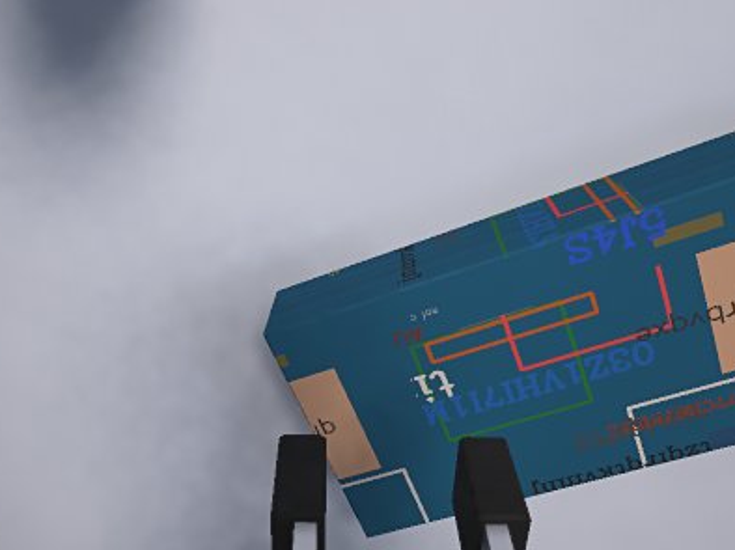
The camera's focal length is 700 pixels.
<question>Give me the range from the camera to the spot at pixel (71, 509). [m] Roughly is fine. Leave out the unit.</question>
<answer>0.25</answer>
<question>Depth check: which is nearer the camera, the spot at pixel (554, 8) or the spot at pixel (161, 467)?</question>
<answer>spot at pixel (554, 8)</answer>
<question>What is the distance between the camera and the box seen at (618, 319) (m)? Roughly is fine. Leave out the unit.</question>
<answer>0.18</answer>
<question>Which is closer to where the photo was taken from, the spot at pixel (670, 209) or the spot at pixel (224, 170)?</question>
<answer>spot at pixel (670, 209)</answer>
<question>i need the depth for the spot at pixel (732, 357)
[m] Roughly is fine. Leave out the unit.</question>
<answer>0.18</answer>
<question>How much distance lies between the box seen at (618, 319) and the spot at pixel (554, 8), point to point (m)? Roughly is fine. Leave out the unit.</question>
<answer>0.08</answer>
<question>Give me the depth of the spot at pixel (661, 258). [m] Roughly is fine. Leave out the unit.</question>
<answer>0.17</answer>
